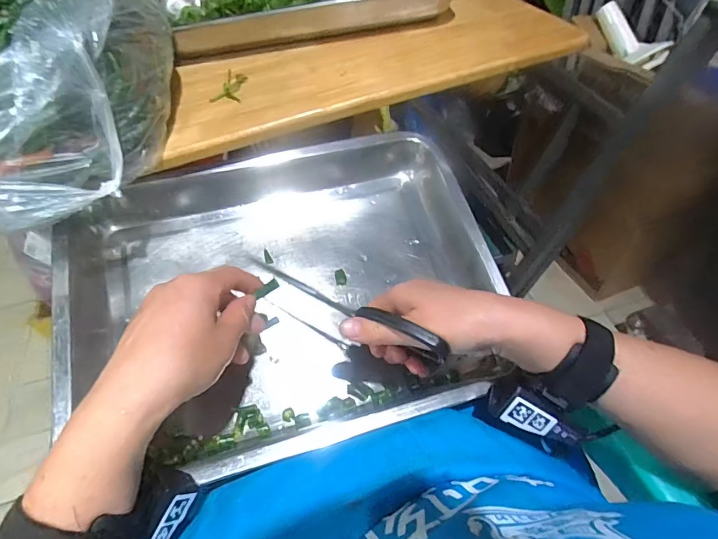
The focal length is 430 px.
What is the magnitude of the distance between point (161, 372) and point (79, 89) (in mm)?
228

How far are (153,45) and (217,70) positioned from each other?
0.117m

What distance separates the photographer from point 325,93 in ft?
1.504

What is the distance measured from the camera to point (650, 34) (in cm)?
97.9

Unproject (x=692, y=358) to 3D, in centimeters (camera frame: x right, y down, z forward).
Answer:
(24.7, 6.6, 32.0)

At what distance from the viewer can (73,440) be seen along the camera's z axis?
9.09 inches

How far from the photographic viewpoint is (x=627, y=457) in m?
0.346

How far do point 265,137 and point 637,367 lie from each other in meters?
0.374

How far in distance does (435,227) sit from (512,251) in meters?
0.695

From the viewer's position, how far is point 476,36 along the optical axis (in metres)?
0.515

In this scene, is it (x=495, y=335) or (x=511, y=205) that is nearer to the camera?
(x=495, y=335)

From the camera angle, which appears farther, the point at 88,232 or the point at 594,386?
the point at 88,232

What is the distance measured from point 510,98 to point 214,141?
4.467 feet

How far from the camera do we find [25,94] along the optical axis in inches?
11.85

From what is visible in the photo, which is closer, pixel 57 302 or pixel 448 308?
pixel 448 308

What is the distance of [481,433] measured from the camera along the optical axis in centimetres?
33.1

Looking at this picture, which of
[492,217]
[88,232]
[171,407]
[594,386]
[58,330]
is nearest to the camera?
[171,407]

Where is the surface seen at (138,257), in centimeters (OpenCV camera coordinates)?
(-22.3, -1.3, 43.7)

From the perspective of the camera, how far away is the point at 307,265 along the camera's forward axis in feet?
1.491

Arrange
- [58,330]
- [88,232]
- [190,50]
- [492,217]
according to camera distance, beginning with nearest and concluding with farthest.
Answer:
[58,330], [88,232], [190,50], [492,217]

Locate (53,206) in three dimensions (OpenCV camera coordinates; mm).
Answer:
(-237, -49, 335)

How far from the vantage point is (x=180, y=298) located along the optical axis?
0.912 feet

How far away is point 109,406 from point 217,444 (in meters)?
0.143
